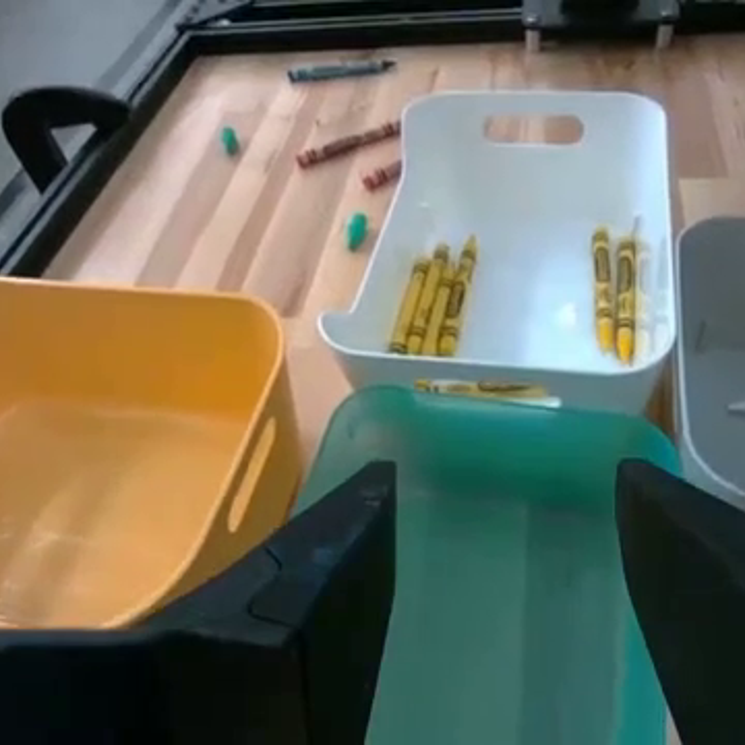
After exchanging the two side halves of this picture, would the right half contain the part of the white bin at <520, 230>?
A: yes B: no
B
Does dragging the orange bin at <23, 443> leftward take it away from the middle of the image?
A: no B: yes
B
